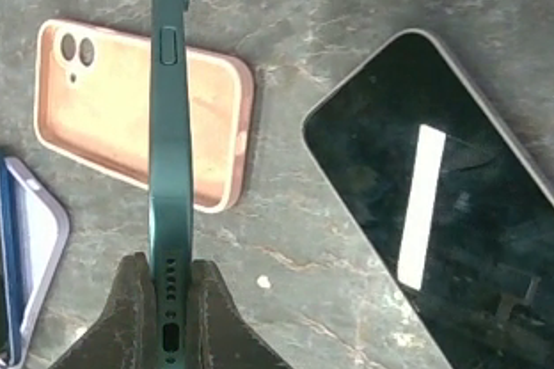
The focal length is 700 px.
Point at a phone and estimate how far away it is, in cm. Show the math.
Location: (535, 323)
Opposite edges: (408, 298), (553, 190)
Apparent size = sqrt((553 - 408)**2 + (298 - 190)**2) = 181 px
Real size ~ 6.9 cm
Distance from the camera = focal length * real size / apparent size = 700 * 6.9 / 181 = 26.7 cm
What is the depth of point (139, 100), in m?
0.370
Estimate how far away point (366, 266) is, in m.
0.295
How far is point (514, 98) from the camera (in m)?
0.244
